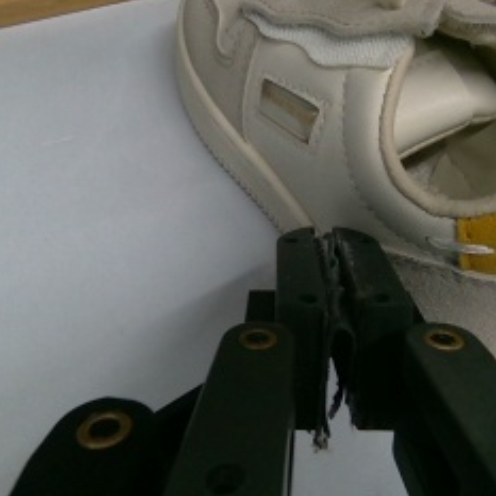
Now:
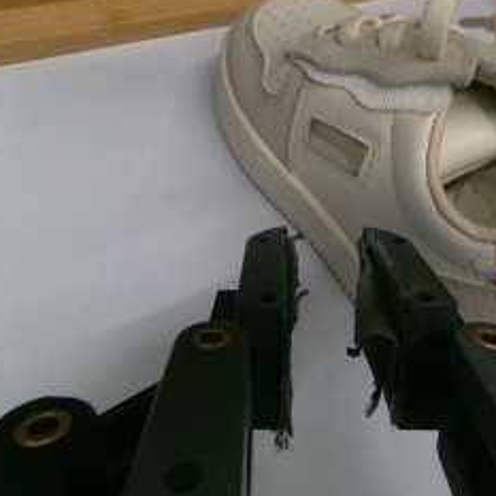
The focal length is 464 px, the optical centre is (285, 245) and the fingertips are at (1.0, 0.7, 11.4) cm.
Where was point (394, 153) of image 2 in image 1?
[346, 115]
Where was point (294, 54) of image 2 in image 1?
[247, 8]
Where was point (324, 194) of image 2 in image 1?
[279, 165]
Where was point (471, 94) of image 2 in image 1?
[444, 51]
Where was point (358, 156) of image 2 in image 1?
[309, 119]
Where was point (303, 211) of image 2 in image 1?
[260, 184]
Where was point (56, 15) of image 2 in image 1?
out of view
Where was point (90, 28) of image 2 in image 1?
out of view
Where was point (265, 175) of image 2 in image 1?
[221, 146]
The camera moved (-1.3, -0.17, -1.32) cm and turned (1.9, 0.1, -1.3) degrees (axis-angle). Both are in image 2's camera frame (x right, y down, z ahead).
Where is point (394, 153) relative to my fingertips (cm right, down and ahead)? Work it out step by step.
Same point in image 1: (346, 115)
Lens distortion: small
Without the rotation = (346, 115) rotated by (-1.9, -0.1, 1.3) degrees = (347, 133)
Parallax in x = 347 − 394 = -47 px
Pixels from centre = 347 − 285 = 62 px
Depth = (focal length × move right − pixels from centre × move ahead) / parallax = (464 × (-1.3) − 62 × (-1.32)) / (-47) = (-603.2 − (-81.84)) / (-47) = -521.36 / (-47) = 11.1 cm
Right of the camera = (x − centre x) × depth / focal length = (394 − 285) × 11.1 / 464 = 2.6 cm
Down from the camera = (y − centre y) × depth / focal length = (153 − 245) × 11.1 / 464 = -2.2 cm
From the fingertips = (right, down, depth) − fingertips = (2.6, -2.2, 11.1) − (1.0, 0.7, 11.4) = (1.6, -2.9, -0.3) cm
Between the fingers? no
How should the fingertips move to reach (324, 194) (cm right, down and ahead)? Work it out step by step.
Same point in image 1: (279, 165)
Lens distortion: small
Without the rotation = (279, 165) rotated by (-1.9, -0.1, 1.3) degrees = (280, 181)
Parallax in x = 280 − 324 = -44 px
Pixels from centre = 280 − 285 = -5 px
Depth = (focal length × move right − pixels from centre × move ahead) / parallax = (464 × (-1.3) − (-5) × (-1.32)) / (-44) = (-603.2 − 6.6) / (-44) = -609.8 / (-44) = 13.9 cm
Right of the camera = (x − centre x) × depth / focal length = (324 − 285) × 13.9 / 464 = 1.2 cm
Down from the camera = (y − centre y) × depth / focal length = (194 − 245) × 13.9 / 464 = -1.5 cm
From the fingertips = (right, down, depth) − fingertips = (1.2, -1.5, 13.9) − (1.0, 0.7, 11.4) = (0.2, -2.2, 2.5) cm
Between the fingers? no
